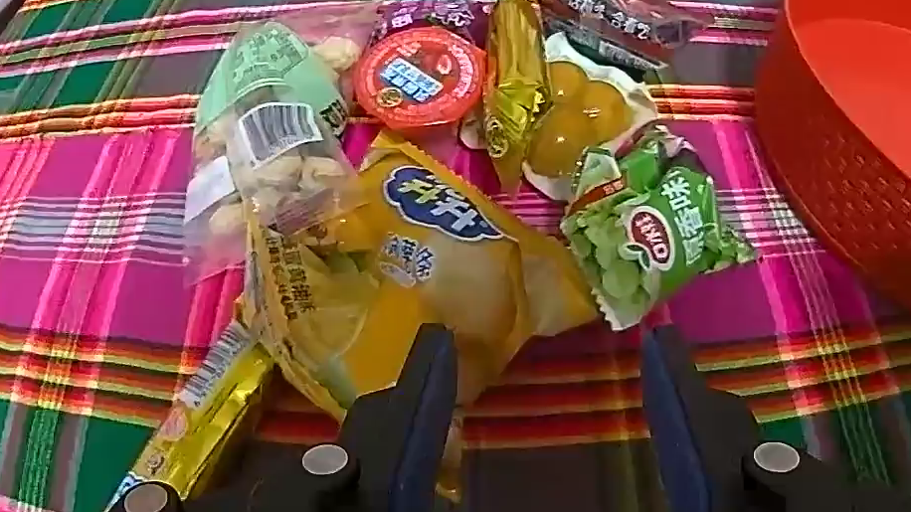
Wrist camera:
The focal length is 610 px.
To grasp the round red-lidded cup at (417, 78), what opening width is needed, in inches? approximately 1.9 inches
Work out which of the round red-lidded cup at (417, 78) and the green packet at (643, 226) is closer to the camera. the green packet
